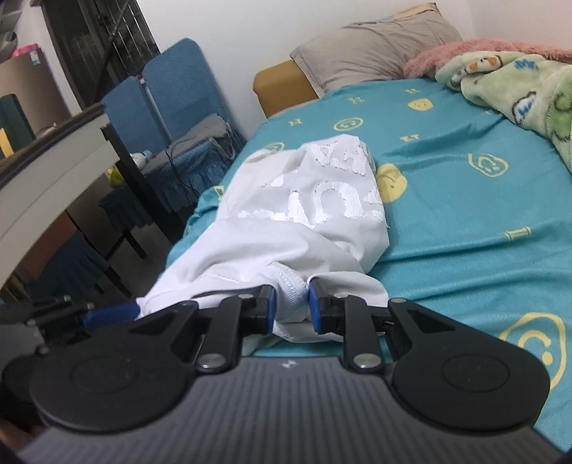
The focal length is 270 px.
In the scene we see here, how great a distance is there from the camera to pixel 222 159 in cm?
102.3

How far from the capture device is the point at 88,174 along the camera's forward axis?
572mm

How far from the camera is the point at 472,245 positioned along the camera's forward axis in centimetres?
22.2

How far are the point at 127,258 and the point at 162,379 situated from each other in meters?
1.700

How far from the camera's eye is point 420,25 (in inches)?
28.21

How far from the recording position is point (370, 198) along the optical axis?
242 millimetres

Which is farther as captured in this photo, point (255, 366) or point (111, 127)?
point (111, 127)

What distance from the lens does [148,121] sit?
4.075 feet

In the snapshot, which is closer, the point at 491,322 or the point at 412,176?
the point at 491,322

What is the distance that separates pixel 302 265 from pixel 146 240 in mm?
1600

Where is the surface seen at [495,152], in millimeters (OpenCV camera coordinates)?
(345, -119, 341)

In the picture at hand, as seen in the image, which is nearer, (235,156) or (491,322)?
(491,322)

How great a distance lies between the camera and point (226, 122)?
1.137 m

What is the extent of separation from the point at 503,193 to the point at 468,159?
10.2 cm

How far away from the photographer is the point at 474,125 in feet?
1.305

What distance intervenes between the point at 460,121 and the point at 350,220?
431mm

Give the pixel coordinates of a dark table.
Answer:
(53, 160)

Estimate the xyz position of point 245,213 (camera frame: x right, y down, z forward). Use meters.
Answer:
(-0.047, -0.010, 0.277)
